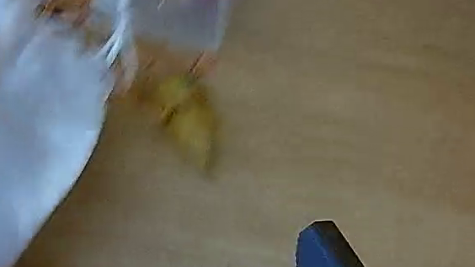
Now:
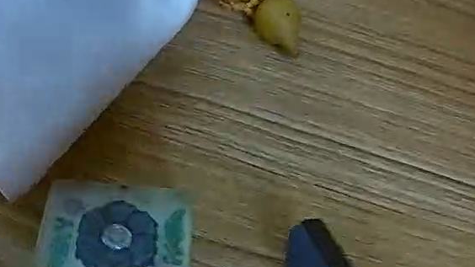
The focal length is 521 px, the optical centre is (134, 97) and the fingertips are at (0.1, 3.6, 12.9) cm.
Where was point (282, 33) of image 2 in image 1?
[194, 151]
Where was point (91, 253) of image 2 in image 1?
out of view
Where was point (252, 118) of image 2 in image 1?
[165, 245]
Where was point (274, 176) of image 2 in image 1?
out of view
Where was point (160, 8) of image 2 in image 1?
[57, 161]
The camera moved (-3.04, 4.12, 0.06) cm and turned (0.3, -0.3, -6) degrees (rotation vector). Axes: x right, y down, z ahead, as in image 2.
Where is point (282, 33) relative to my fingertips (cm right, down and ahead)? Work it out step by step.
Same point in image 1: (194, 151)
Lens distortion: small
Without the rotation = (194, 151) rotated by (-0.3, 0.3, 6) degrees = (191, 160)
Parallax in y = 160 − 33 = 127 px
Pixels from centre = 160 − 97 = 63 px
Depth = (focal length × move down − pixels from centre × move ahead) / parallax = (521 × 4.12 − 63 × 0.06) / 127 = (2146.52 − 3.78) / 127 = 2142.74 / 127 = 16.9 cm
Right of the camera ≈ 5.0 cm
Down from the camera ≈ -2.1 cm
Offset = (right, down, depth) − fingertips = (5.0, -2.1, 16.9) − (0.1, 3.6, 12.9) = (4.9, -5.7, 4.0) cm
Would closing now pinch that exact spot? no
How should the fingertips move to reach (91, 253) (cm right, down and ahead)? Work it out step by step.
Same point in image 1: out of view, so can't triangulate
Depth ≈ 11.4 cm
Right of the camera = (x − centre x) × depth / focal length = (91 − 134) × 11.4 / 521 = -0.9 cm
Down from the camera = (y − centre y) × depth / focal length = (253 − 97) × 11.4 / 521 = 3.4 cm
Offset = (right, down, depth) − fingertips = (-0.9, 3.4, 11.4) − (0.1, 3.6, 12.9) = (-1.0, -0.2, -1.5) cm
Would closing now pinch that exact spot? yes
